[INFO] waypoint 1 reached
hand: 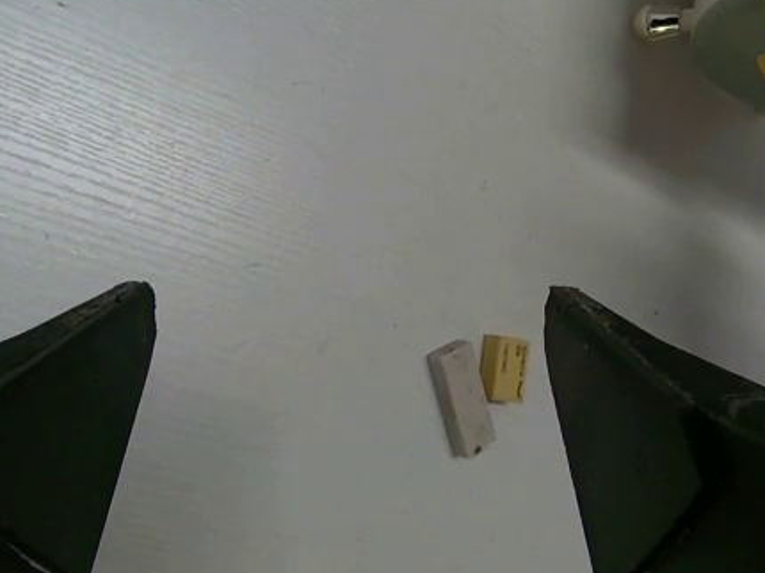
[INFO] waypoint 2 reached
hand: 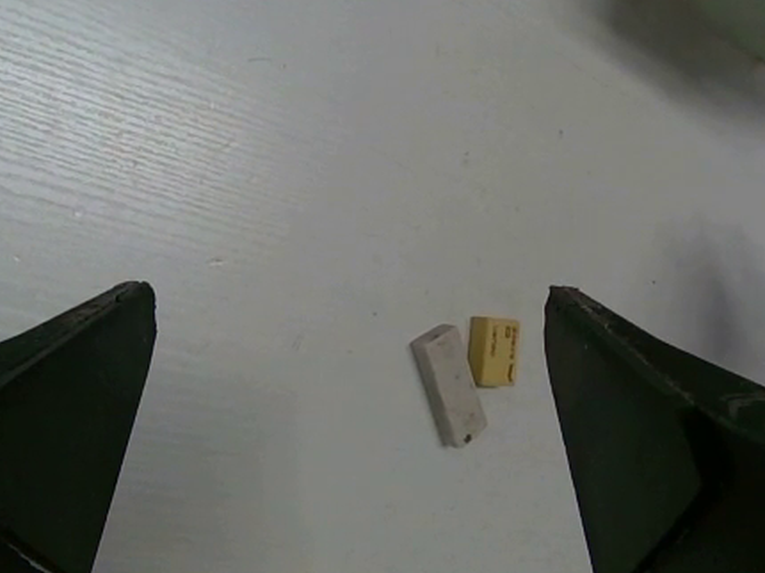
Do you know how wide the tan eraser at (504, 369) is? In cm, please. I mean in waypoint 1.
2.4 cm.

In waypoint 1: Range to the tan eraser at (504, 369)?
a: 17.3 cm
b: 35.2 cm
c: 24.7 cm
b

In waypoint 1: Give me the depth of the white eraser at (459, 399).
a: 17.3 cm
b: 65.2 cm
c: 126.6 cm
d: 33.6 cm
d

